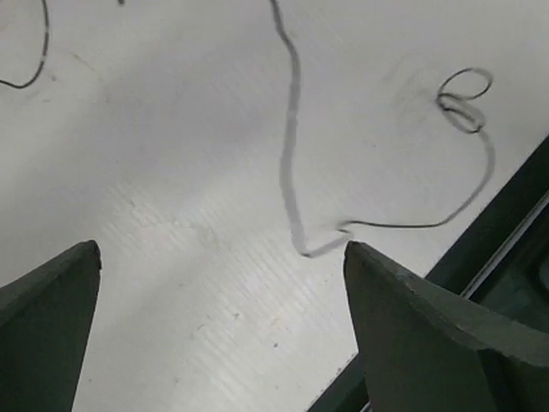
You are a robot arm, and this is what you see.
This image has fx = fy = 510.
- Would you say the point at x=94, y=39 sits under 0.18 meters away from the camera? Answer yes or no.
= No
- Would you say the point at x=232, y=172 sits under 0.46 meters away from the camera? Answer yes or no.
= Yes
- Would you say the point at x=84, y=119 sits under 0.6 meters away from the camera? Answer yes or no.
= Yes
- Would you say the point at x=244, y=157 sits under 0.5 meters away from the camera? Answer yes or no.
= Yes
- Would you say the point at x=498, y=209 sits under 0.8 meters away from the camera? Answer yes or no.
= Yes
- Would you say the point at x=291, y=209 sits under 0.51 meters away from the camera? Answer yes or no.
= Yes
